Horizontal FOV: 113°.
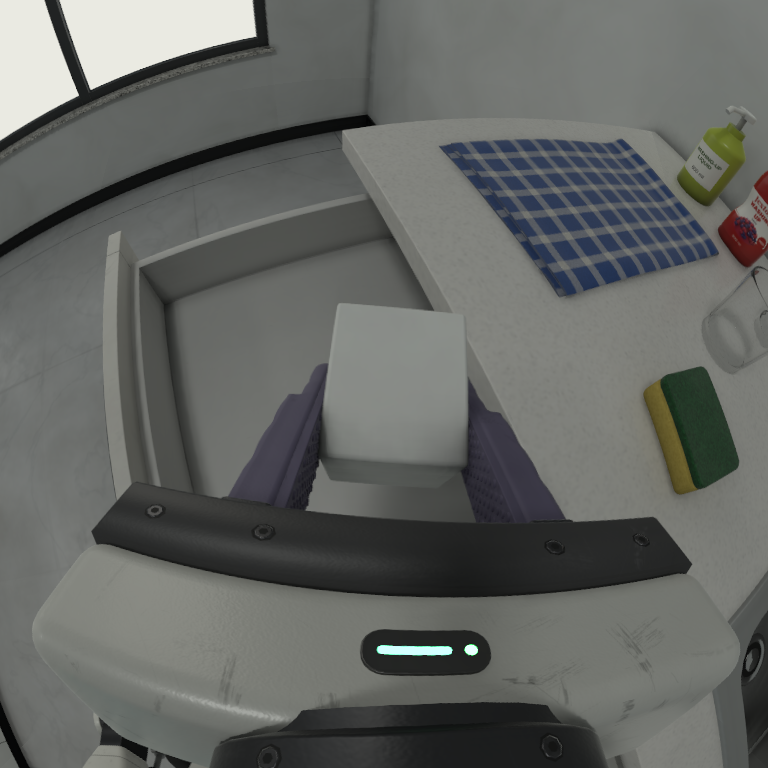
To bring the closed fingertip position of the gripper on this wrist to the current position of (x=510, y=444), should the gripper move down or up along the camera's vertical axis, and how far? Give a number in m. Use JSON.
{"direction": "down", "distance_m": 0.018}

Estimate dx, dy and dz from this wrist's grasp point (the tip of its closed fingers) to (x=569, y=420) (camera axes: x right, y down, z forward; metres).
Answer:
(0.133, 0.023, 0.056)

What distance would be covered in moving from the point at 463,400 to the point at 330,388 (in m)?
0.054

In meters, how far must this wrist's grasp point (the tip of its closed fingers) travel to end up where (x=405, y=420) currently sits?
0.058

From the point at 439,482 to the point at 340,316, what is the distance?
91 mm

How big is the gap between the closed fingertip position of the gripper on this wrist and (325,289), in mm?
295

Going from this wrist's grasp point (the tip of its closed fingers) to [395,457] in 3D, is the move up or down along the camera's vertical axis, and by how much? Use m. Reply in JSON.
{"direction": "down", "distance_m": 0.024}

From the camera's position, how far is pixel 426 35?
40.32 inches

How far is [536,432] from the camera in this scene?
0.851ft

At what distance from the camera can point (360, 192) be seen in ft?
5.341

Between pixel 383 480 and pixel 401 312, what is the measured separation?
8.0 centimetres

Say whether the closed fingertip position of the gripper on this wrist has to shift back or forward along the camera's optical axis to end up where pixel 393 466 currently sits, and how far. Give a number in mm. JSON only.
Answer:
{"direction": "back", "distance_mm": 56}

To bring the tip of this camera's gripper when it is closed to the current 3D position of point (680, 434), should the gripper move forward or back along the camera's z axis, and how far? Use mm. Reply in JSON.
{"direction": "forward", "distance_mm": 28}

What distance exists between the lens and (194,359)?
1.370ft

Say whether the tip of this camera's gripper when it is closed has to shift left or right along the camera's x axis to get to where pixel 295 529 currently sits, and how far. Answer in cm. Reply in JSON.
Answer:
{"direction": "left", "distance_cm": 2.1}

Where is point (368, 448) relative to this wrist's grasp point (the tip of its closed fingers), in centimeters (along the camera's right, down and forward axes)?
(-1.0, 2.1, -6.2)

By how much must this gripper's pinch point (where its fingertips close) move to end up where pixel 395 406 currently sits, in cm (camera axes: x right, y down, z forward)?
(0.1, 0.5, -5.5)

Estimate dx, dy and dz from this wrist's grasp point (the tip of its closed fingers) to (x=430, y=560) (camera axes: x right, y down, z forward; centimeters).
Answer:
(0.5, 2.9, -14.2)

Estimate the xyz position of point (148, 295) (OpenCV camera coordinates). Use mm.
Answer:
(-274, -103, 390)

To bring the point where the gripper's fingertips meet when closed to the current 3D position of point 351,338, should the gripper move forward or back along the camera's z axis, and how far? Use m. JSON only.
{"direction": "back", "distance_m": 0.044}
